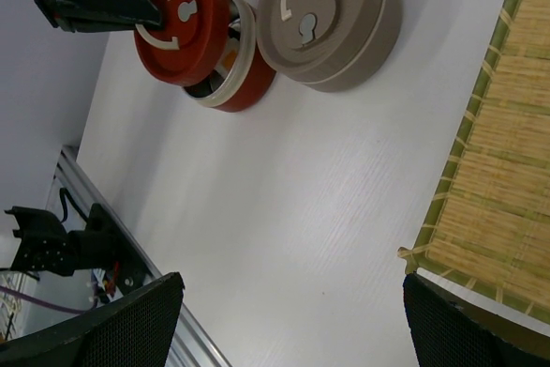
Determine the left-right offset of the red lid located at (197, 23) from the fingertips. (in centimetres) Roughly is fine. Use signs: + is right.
-9

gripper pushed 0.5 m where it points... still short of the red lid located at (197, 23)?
No.

